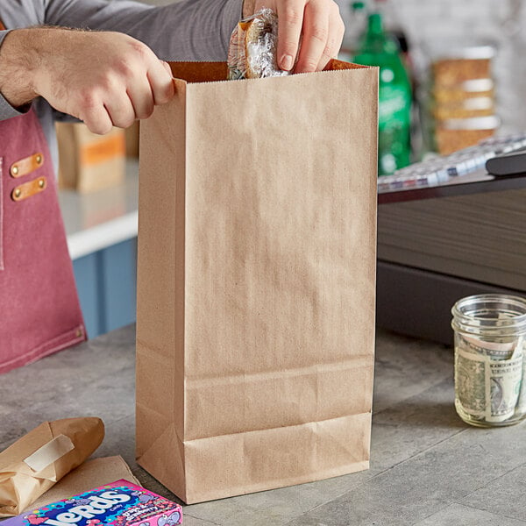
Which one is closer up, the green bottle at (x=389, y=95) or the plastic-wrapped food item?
The plastic-wrapped food item

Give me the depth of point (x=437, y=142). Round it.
2.4 meters

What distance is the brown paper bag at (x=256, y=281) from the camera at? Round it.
1.4 meters

